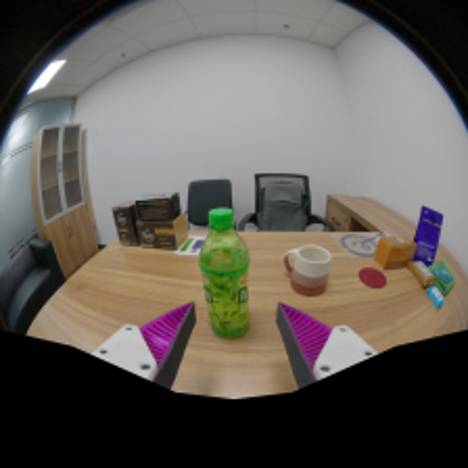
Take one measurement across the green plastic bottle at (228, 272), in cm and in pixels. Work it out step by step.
True size ≈ 5.6 cm
Edge pixels: (201, 272), (247, 272)
Size in pixels = 247 - 201 = 46 px
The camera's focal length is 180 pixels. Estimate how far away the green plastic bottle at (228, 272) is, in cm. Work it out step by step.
Distance from the camera = focal length × true size / size in pixels = 180 × 5.6 / 46 = 21.9 cm
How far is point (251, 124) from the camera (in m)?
1.407
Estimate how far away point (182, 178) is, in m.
1.654
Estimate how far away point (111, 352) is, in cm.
5.9
